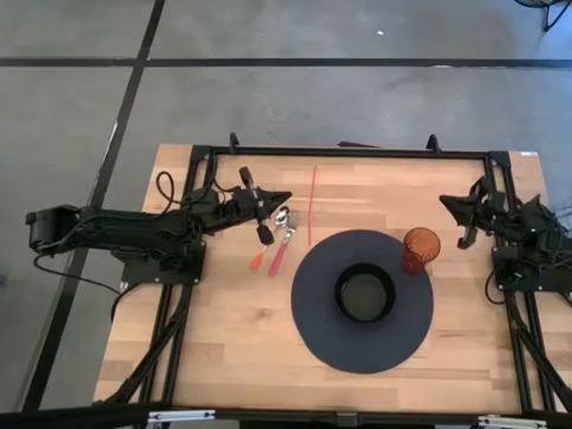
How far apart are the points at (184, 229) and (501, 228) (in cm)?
70.4
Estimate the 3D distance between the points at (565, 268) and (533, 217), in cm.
21.7
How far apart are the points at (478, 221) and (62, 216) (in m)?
0.87
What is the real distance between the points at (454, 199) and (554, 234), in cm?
23.4
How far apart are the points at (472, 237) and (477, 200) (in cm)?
10.6
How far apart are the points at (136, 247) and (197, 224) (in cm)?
16.0
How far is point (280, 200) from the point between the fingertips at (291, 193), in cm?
3.2
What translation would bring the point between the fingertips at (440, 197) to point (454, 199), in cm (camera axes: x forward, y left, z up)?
-0.9, -3.1, -0.6
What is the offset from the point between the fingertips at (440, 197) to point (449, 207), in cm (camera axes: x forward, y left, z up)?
-0.2, -2.2, -2.5
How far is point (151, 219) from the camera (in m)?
0.80
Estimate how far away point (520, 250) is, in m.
0.94
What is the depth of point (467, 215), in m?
0.84
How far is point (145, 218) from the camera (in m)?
0.80
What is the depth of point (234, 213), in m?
0.85
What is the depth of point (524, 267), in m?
0.92
